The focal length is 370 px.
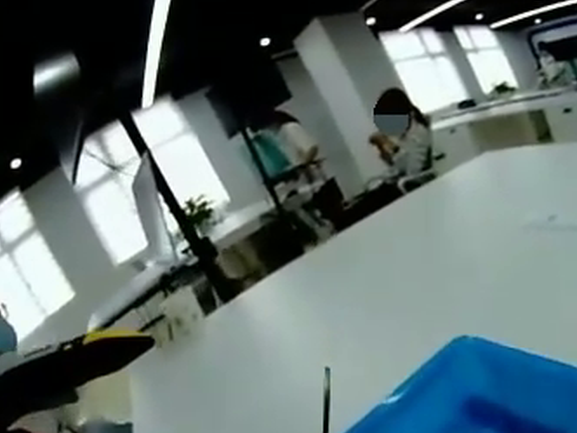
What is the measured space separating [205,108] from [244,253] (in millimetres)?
2431

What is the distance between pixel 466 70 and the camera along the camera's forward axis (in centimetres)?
561.6

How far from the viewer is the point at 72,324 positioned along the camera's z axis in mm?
3579

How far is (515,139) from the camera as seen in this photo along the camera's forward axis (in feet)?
9.966

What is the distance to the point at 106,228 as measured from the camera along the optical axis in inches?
151.16

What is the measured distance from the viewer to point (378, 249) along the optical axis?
60.5cm

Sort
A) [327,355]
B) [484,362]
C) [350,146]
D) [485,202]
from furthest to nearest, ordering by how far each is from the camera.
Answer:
[350,146] → [485,202] → [327,355] → [484,362]

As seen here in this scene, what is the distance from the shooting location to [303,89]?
186.83 inches

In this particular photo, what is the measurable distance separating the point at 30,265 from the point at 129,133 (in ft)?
12.134

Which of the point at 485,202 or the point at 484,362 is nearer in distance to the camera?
the point at 484,362

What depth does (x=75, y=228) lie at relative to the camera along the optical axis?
12.166 ft

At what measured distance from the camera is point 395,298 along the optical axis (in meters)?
0.411

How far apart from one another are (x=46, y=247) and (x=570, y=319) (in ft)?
14.695

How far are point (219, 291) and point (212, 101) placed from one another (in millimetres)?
1459

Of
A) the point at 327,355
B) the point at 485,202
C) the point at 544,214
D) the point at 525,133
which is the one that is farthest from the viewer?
the point at 525,133

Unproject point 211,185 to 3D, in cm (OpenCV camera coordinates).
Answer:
(-91.4, -39.9, 432.9)

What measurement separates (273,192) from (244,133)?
0.359m

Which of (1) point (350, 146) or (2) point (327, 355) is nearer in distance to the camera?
(2) point (327, 355)

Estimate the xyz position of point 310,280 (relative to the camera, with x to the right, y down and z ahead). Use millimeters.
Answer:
(36, 108, 608)

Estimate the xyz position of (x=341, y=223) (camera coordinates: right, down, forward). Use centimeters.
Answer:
(34.0, 4.2, 236.6)

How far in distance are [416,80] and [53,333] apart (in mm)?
5964

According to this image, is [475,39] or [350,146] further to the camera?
[475,39]

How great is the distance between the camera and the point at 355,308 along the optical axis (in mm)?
432
